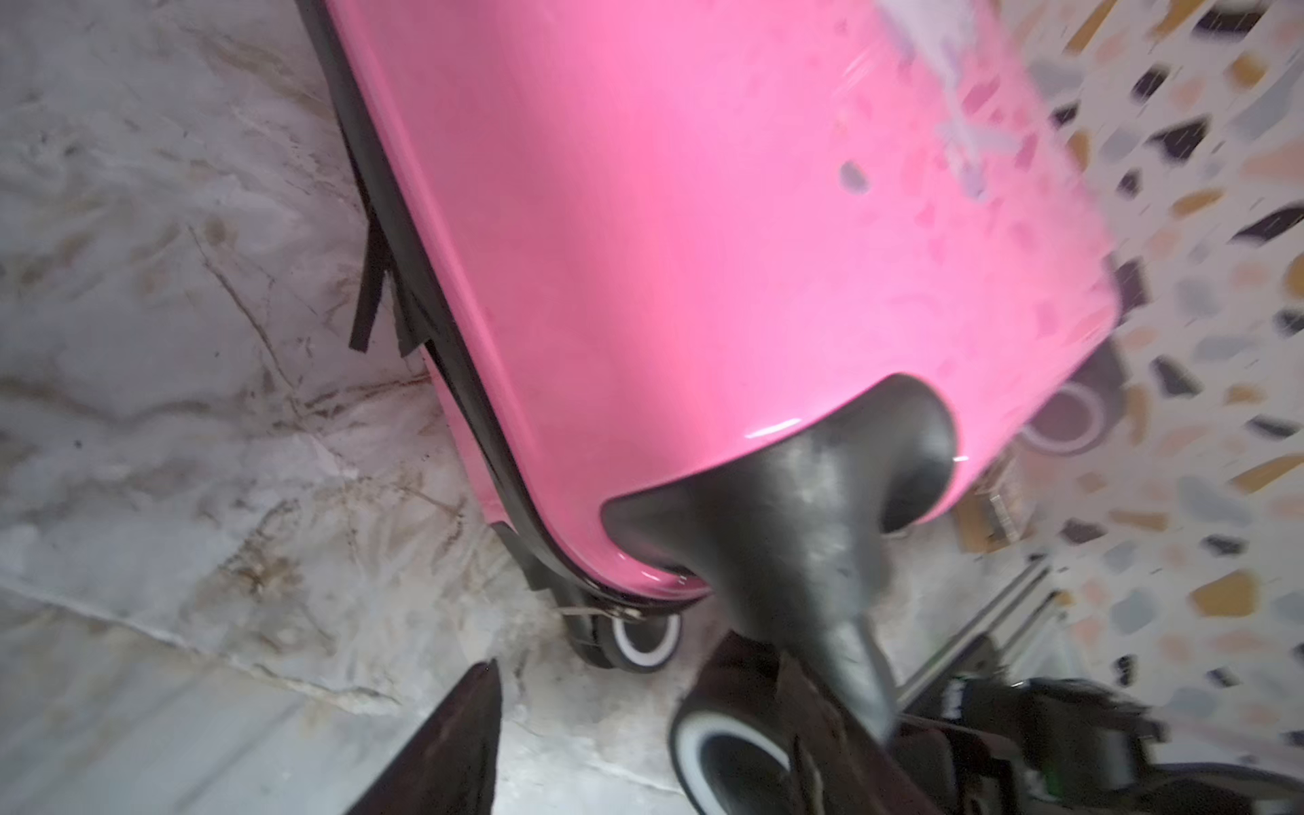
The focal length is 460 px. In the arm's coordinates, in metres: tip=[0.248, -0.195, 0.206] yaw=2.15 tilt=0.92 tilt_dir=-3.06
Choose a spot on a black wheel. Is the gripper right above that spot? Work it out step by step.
Black wheel: pixel (640, 646)
Going straight down, the gripper lands at: (460, 617)
Offset right in the picture: about 0.084 m
Offset up in the picture: about -0.014 m
Picture right, in the arm's axes = (cos(yaw), sin(yaw)) = (cos(2.15), sin(2.15)) = (-0.547, 0.837)
Picture up, in the arm's axes = (-sin(yaw), cos(yaw)) = (-0.837, -0.547)
Move = offset right * picture right + offset up * picture up = 0.084 * (-0.547, 0.837) + (-0.014) * (-0.837, -0.547) = (-0.034, 0.078) m
New position = tip + move = (0.248, -0.195) + (-0.034, 0.078) = (0.214, -0.117) m
Distance to move = sqrt((-0.034)^2 + 0.078^2) = 0.085 m
Lined up (within 0.02 m)? 0.085 >= 0.02, so no
